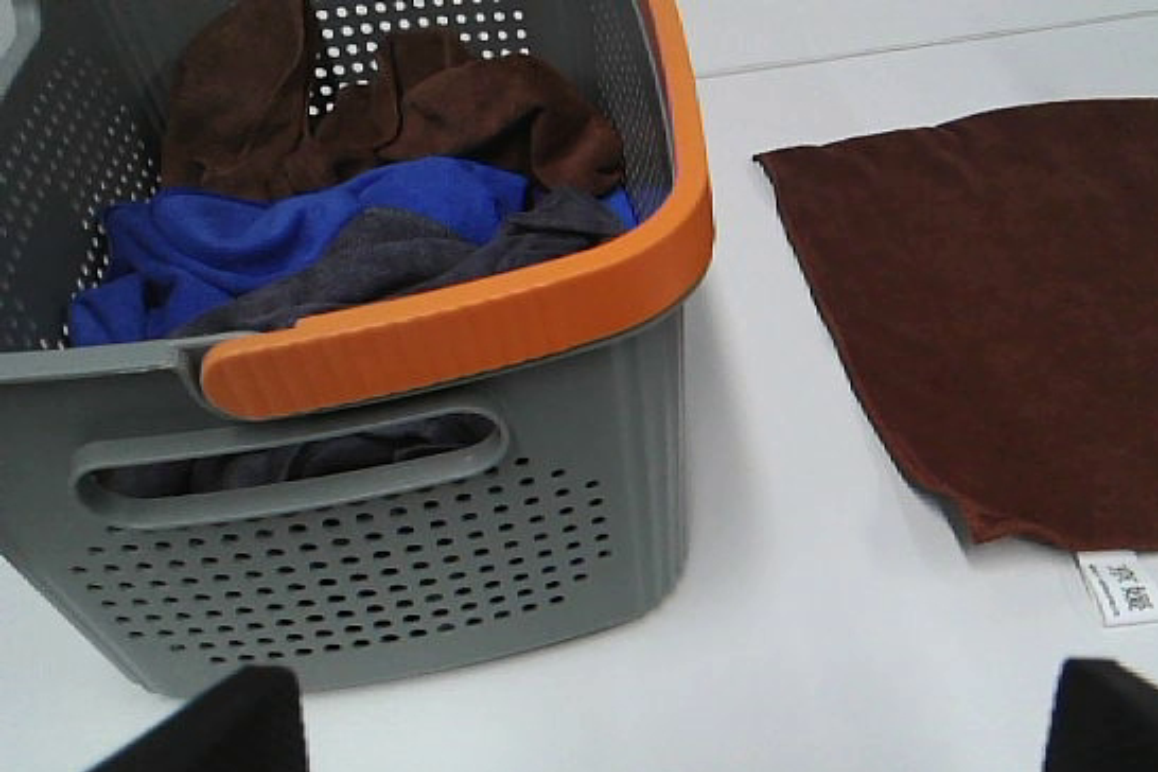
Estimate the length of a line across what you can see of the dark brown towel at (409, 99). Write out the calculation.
Real span ≈ 20.4 cm
Edge pixels: (172, 99), (582, 99)
Span in the image = 582 - 172 = 410 px
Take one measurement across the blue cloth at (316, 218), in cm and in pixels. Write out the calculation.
Real span ≈ 18.2 cm
Edge pixels: (106, 279), (493, 167)
Span in the image = sqrt((493 - 106)^2 + (279 - 167)^2) = 403 px
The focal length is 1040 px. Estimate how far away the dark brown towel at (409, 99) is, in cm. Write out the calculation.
Depth = focal length * real span / span in the image = 1040 * 20.4 / 410 = 51.7 cm
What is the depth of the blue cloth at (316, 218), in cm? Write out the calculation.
Depth = focal length * real span / span in the image = 1040 * 18.2 / 403 = 47.0 cm
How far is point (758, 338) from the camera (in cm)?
53.5
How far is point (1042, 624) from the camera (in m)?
0.416
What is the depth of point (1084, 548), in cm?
43.3
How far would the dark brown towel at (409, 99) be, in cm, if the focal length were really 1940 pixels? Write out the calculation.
Depth = focal length * real span / span in the image = 1940 * 20.4 / 410 = 96.5 cm
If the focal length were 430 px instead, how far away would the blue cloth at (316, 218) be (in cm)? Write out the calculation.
Depth = focal length * real span / span in the image = 430 * 18.2 / 403 = 19.4 cm
